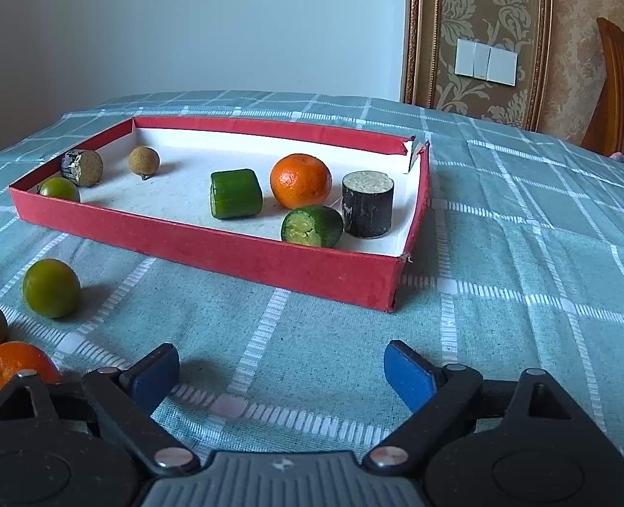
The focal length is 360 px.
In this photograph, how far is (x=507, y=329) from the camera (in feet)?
0.588

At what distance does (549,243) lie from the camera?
0.255 metres

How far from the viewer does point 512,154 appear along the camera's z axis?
0.428 metres

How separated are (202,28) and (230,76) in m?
0.148

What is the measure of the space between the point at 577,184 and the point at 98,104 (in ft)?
3.526

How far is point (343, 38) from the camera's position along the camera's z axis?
2.541 ft

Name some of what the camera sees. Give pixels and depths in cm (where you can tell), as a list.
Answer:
- orange [9,371]
- green fruit [59,190]: 23.3 cm
- red tray [237,254]: 19.0 cm

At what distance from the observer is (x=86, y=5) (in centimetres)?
66.1

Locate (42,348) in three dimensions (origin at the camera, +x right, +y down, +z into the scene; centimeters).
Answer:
(-13.8, 4.9, 14.7)

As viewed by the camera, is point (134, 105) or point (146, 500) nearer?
point (146, 500)

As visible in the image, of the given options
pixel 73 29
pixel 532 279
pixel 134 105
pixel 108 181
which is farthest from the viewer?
pixel 73 29

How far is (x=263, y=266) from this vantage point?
0.625ft

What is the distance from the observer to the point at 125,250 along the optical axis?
223mm

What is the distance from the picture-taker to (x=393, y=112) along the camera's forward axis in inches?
21.41

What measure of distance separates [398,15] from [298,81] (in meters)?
0.307

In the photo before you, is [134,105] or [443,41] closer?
[134,105]

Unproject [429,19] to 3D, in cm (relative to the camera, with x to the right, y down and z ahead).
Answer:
(27.4, -52.1, 67.3)

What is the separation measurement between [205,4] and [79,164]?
26.72 inches
